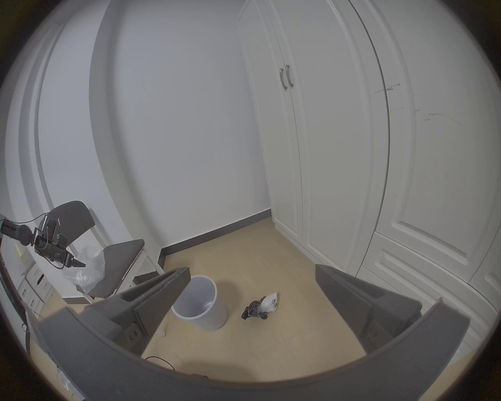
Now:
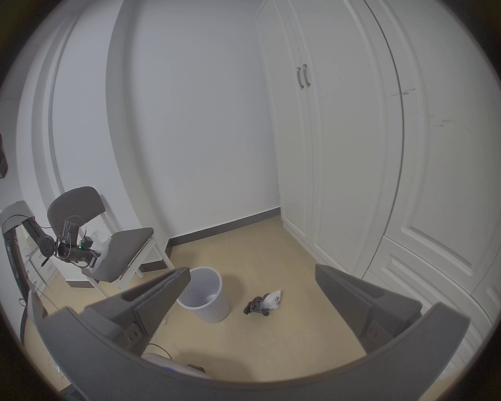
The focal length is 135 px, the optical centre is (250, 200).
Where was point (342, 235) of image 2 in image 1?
[334, 234]
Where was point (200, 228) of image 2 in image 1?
[192, 236]
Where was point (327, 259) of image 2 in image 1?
[321, 258]
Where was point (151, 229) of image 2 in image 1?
[142, 241]
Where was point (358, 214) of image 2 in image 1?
[348, 212]
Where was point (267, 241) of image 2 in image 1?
[260, 244]
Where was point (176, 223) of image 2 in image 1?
[167, 232]
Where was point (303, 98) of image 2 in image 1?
[287, 100]
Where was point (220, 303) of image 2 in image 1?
[217, 311]
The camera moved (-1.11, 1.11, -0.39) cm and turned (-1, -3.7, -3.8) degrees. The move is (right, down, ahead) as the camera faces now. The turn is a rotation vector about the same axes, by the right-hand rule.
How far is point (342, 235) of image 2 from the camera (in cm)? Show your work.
Match in image 1: (334, 234)
Lens distortion: too large to triangulate
Estimated depth ~ 53.7 cm
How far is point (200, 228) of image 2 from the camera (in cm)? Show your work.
Match in image 1: (192, 236)
Lens distortion: small
Without the rotation = (192, 236) rotated by (1, 3.7, 3.8) degrees = (200, 229)
Disparity in y = 229 - 228 = 1 px, too small to triangulate
Estimated depth ~ 119.2 cm
